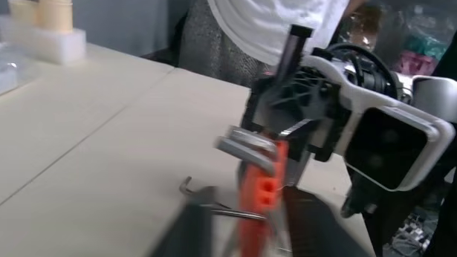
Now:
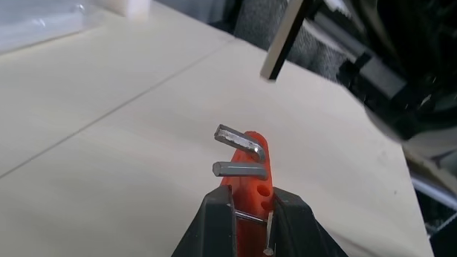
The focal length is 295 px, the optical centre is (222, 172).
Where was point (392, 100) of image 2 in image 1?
moved
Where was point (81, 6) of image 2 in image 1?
[13, 64]
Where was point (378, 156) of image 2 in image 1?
hidden
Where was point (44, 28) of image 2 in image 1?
out of view
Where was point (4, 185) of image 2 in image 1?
out of view
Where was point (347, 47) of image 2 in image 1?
moved
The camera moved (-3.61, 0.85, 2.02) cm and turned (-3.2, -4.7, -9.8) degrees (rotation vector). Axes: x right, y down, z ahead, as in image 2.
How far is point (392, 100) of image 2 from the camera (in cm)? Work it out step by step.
Match in image 1: it moved, so can't triangulate
Depth ~ 10.5 cm
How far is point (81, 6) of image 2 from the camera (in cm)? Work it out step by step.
Match in image 1: (13, 64)
Lens distortion: too large to triangulate
Depth ~ 42.8 cm
